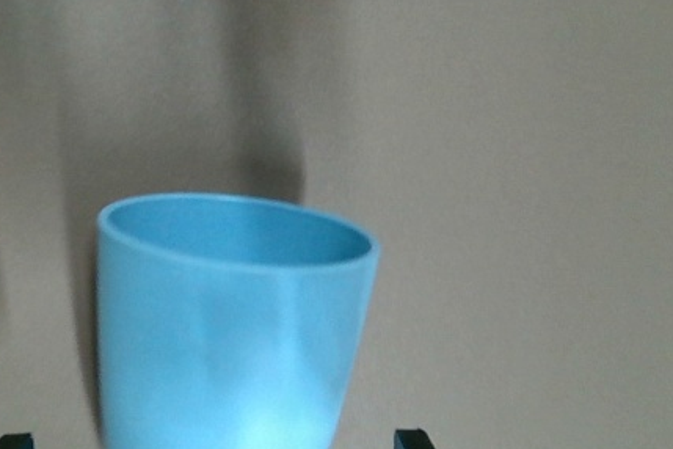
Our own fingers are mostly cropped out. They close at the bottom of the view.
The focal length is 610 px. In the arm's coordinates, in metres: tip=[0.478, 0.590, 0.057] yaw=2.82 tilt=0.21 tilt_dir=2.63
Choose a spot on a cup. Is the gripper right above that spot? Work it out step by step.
Cup: at (232, 297)
Going straight down, the gripper lands at: (216, 441)
Gap right in the picture ~ 0.003 m
Gap up in the picture ~ 0.043 m
Picture right, in the arm's axes = (cos(yaw), sin(yaw)) = (cos(2.82), sin(2.82)) = (-0.949, 0.316)
Picture up, in the arm's axes = (-sin(yaw), cos(yaw)) = (-0.316, -0.949)
Move = gap right * picture right + gap up * picture up = 0.003 * (-0.949, 0.316) + 0.043 * (-0.316, -0.949) = (-0.016, -0.040) m
Target = tip + move = (0.478, 0.590) + (-0.016, -0.040) = (0.462, 0.550) m
Length of the move = sqrt((-0.016)**2 + (-0.040)**2) = 0.043 m
Lined up (within 0.02 m)? 0.043 >= 0.02, so no
